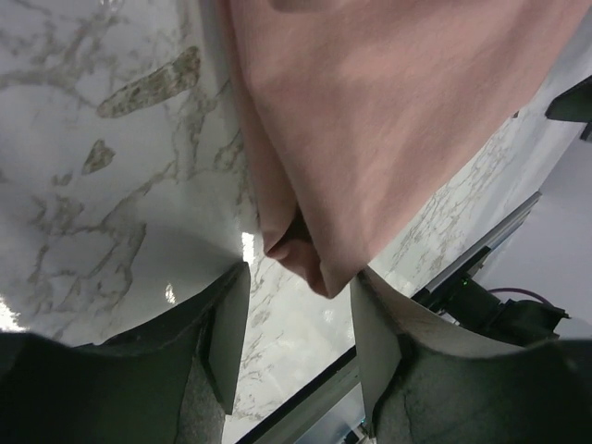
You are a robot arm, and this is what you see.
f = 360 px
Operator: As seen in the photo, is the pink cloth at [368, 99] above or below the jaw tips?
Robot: Above
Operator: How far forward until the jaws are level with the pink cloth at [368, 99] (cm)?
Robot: 2 cm
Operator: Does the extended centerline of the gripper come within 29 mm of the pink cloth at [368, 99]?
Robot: No
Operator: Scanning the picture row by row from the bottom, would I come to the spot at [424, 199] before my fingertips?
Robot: No
